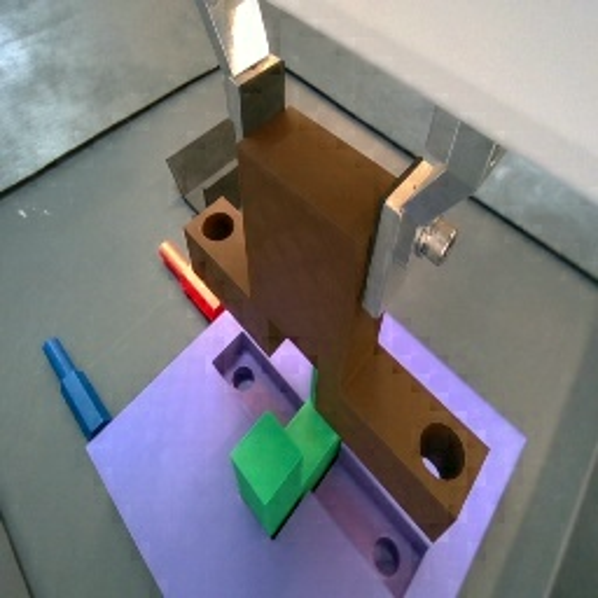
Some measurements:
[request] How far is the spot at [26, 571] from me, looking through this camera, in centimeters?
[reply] 27.4
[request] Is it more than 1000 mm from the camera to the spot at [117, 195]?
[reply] No
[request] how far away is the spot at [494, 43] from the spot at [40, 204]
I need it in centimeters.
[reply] 54.6
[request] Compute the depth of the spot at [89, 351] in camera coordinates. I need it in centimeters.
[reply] 36.4
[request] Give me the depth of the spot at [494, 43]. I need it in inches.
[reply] 2.3
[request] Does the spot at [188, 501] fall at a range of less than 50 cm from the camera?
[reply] Yes
